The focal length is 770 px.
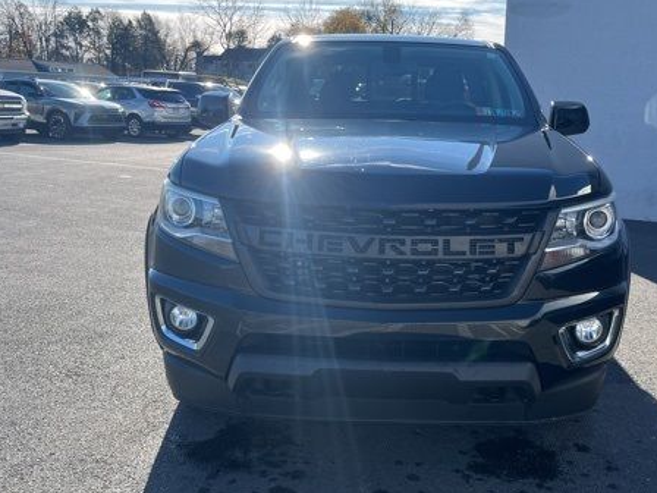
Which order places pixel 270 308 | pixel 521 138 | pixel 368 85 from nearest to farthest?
pixel 270 308 → pixel 521 138 → pixel 368 85

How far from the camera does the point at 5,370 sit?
4.35 m

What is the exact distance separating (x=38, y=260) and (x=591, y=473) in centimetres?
525

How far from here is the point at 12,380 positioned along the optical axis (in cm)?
420

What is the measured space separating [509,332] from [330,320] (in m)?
0.65

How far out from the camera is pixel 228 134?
12.3 ft

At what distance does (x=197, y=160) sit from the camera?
10.6 feet

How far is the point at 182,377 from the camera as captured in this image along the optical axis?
309cm

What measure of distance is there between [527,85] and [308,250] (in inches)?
92.2

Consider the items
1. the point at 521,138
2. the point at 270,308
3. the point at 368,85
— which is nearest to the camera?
the point at 270,308

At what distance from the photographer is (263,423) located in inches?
148

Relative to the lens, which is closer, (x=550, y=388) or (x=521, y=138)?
(x=550, y=388)

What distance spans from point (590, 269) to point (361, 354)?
0.95 meters

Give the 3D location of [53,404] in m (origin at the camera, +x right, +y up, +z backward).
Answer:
(-1.36, -0.78, -3.91)

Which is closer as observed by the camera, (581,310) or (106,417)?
(581,310)

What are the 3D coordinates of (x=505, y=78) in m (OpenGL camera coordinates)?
(1.08, 1.03, -4.67)

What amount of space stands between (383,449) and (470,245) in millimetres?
1153

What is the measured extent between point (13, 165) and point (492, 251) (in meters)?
13.5

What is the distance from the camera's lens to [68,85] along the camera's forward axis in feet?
75.2

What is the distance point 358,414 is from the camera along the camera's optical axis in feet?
9.52

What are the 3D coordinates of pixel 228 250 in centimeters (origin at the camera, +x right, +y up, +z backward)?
(-38, -1, -295)

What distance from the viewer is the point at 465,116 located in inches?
166
